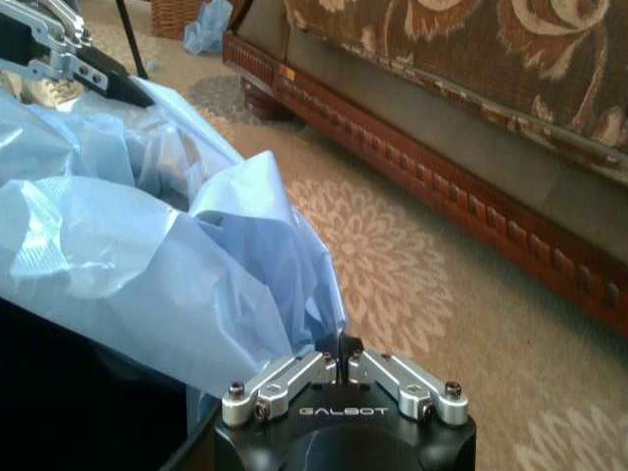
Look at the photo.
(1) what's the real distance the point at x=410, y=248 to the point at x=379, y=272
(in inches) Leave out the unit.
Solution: 4.7
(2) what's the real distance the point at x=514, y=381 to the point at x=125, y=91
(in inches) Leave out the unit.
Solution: 24.8
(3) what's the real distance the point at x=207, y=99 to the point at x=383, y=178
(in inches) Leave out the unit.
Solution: 23.6
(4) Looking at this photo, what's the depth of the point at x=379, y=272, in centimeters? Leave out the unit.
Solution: 65.6
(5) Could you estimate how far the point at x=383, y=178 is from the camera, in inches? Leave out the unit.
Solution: 36.1
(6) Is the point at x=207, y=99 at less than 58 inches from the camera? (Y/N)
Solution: Y
